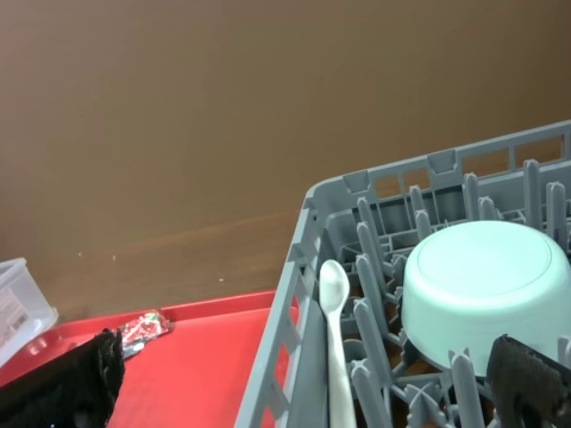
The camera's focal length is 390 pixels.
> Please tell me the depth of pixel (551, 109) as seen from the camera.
50.3 centimeters
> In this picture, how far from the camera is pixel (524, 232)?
25.0 centimeters
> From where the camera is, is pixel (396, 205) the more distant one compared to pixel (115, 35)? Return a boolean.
false
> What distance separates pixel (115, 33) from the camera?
59.5 centimeters
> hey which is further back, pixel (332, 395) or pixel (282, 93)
pixel (282, 93)
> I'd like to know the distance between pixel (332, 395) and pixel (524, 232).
17.6 centimeters
